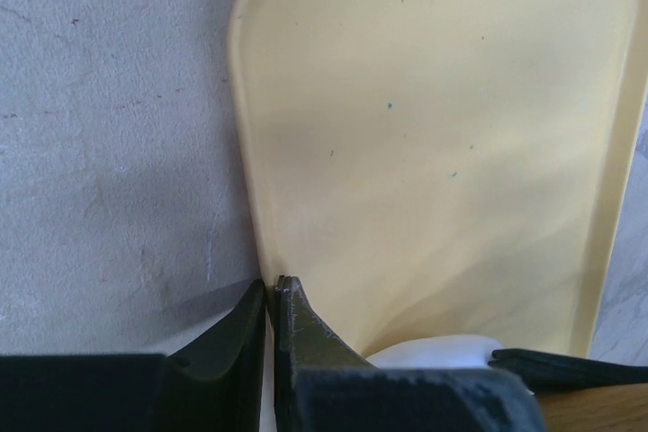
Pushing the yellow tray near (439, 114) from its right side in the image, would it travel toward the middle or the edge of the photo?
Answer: the middle
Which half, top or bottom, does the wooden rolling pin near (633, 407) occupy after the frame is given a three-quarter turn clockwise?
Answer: top
